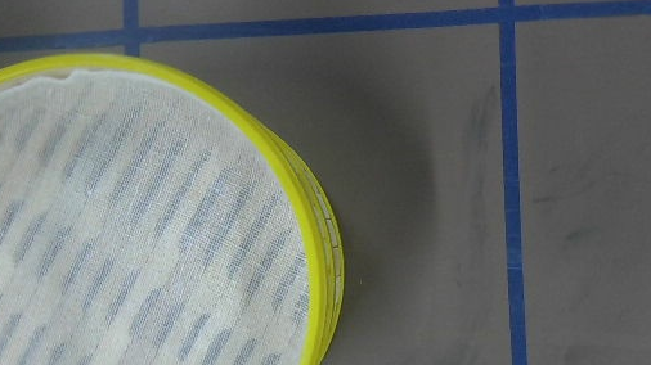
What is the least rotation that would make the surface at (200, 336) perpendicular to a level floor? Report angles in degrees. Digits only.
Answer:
89
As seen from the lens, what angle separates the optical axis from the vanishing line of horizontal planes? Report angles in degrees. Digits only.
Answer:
82
